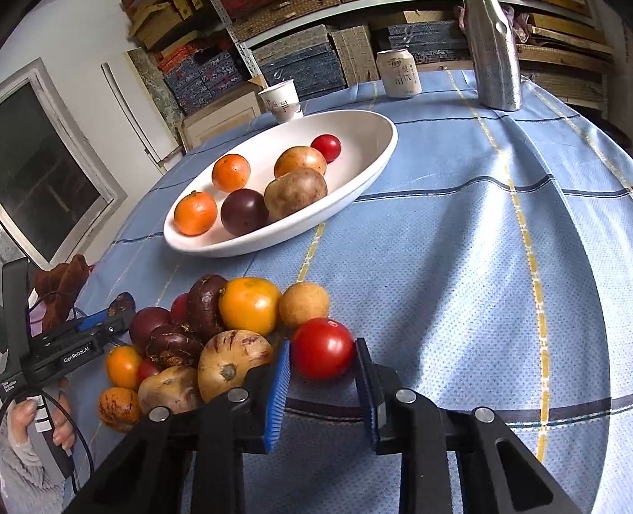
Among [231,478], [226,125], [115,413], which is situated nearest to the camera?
[231,478]

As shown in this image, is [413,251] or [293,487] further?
[413,251]

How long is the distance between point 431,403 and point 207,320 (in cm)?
12.5

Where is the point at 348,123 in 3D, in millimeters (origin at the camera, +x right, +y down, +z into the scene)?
(38, -161, 288)

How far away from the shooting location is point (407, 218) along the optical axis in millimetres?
178

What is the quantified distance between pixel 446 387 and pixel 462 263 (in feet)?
0.222

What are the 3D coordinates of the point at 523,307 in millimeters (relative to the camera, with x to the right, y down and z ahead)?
(106, 23, 104)

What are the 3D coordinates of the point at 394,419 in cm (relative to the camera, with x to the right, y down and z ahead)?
(2.3, 4.7, 6.4)

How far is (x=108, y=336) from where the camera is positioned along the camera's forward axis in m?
0.181

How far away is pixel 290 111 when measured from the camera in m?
0.454

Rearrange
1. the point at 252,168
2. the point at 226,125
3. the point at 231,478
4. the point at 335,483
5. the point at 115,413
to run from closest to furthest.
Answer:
the point at 231,478
the point at 335,483
the point at 115,413
the point at 252,168
the point at 226,125

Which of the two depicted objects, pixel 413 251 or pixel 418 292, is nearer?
pixel 418 292

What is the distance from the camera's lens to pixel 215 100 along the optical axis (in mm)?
1245

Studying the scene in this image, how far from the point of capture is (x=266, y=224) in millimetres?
214

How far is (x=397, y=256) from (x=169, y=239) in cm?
19.1

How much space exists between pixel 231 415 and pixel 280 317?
80mm

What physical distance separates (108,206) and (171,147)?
54.7 centimetres

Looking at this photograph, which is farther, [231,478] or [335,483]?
[335,483]

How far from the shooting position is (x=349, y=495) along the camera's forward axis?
0.075 meters

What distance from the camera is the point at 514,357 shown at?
91mm

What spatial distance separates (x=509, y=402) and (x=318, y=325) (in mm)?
95

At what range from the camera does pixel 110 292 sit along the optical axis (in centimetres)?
30.0

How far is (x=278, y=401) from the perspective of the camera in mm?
77
